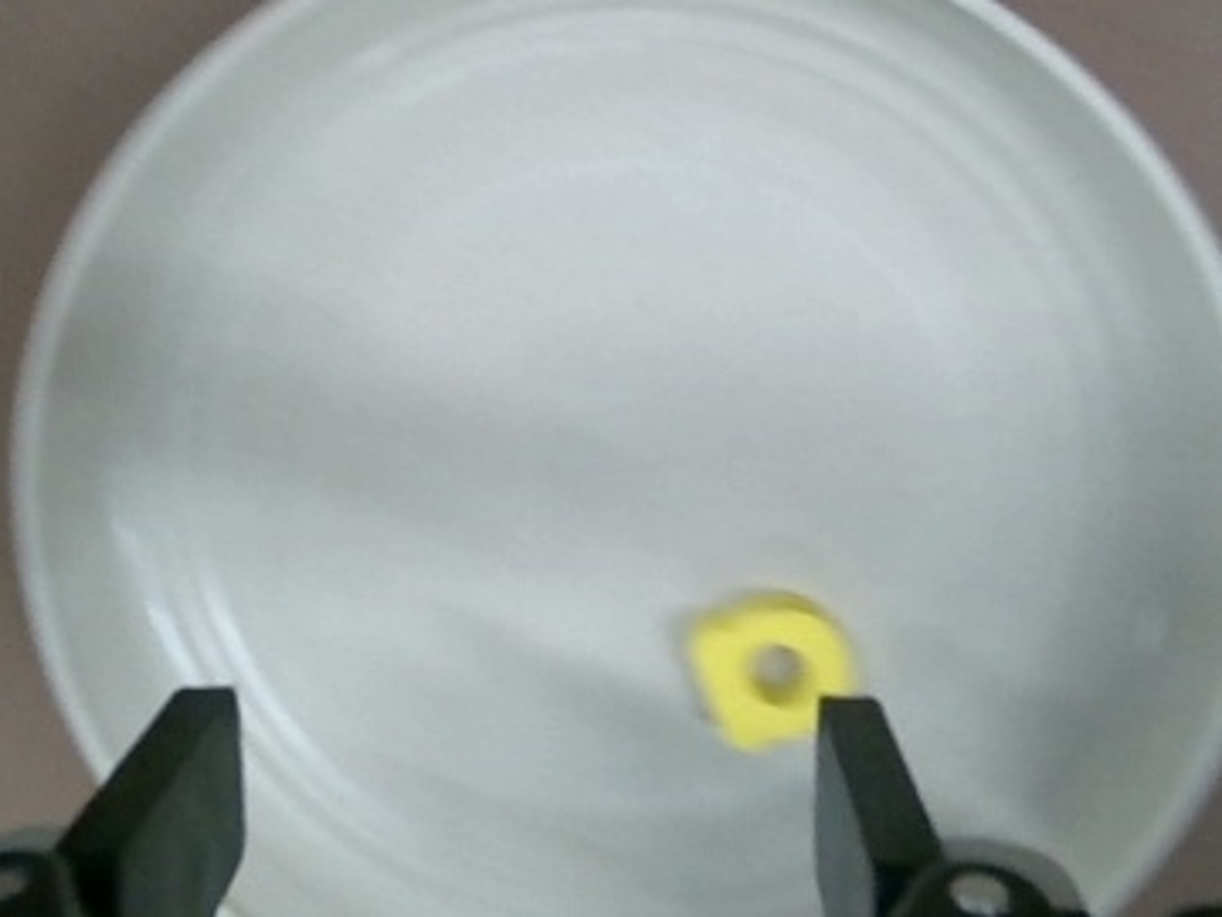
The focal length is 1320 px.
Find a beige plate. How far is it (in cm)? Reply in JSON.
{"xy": [375, 137], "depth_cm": 21.5}
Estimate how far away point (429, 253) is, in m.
0.22
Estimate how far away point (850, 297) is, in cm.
21.8
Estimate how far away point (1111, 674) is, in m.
0.22
